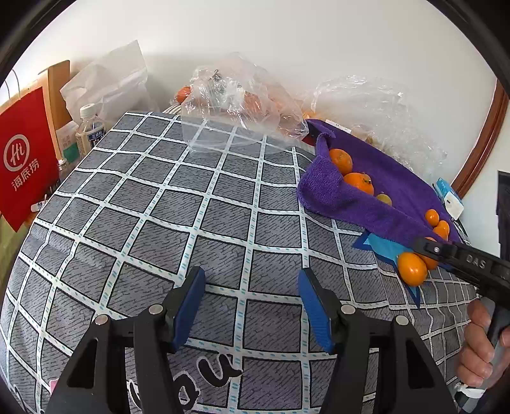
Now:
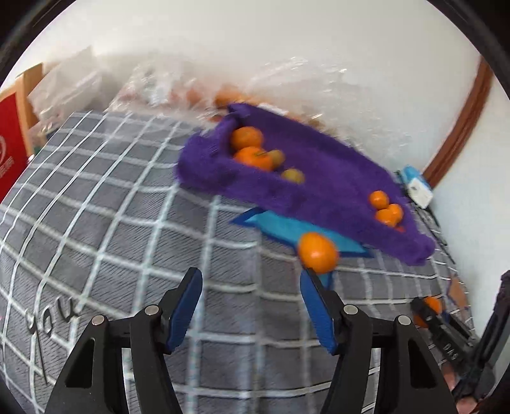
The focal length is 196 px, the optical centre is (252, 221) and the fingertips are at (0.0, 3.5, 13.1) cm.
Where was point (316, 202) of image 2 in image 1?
[404, 224]
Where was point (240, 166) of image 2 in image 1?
[359, 194]
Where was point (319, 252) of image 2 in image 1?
[418, 269]
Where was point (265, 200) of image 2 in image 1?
[372, 224]
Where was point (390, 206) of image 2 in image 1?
[440, 222]
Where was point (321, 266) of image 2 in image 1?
[417, 280]
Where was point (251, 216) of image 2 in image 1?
[365, 239]
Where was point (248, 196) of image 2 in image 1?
[358, 220]
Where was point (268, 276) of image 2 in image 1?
[388, 291]
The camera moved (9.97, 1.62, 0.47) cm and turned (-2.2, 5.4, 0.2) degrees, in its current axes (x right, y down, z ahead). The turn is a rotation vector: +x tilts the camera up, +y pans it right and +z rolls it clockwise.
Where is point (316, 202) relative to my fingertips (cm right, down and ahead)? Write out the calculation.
In image 1: (404, 224)
Lens distortion: too large to triangulate
Estimated depth ~ 18.5 cm
Right of the camera ~ 6.3 cm
Down from the camera ~ -1.8 cm
From the fingertips = (right, down, depth) - fingertips = (6.3, -1.8, 18.5) - (0.0, 3.5, 13.1) = (6.3, -5.3, 5.4) cm
Would closing now pinch that exact spot? no
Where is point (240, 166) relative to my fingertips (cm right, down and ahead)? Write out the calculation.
In image 1: (359, 194)
Lens distortion: too large to triangulate
Estimated depth ~ 17.2 cm
Right of the camera = (x - centre x) * depth / focal length = (240 - 252) * 17.2 / 196 = -1.1 cm
Down from the camera = (y - centre y) * depth / focal length = (166 - 221) * 17.2 / 196 = -4.8 cm
From the fingertips = (right, down, depth) - fingertips = (-1.1, -4.8, 17.2) - (0.0, 3.5, 13.1) = (-1.1, -8.3, 4.1) cm
Would closing now pinch that exact spot? no
